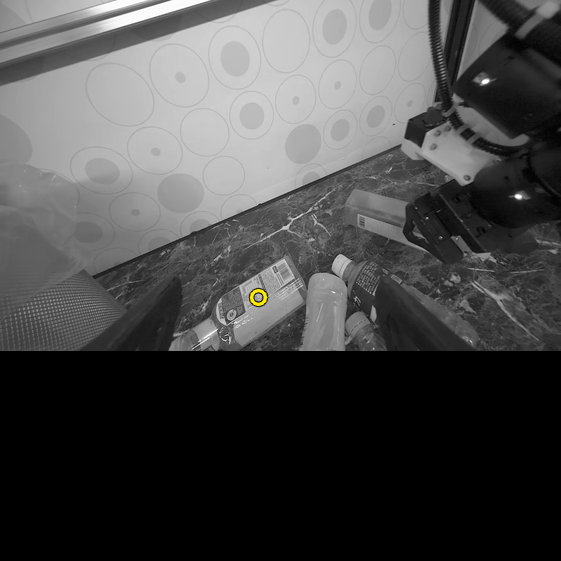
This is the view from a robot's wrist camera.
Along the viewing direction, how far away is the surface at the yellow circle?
11.0 inches.

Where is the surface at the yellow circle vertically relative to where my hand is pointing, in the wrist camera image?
Down 7.2 inches.

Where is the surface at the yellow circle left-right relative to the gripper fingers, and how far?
Left 1.1 inches.

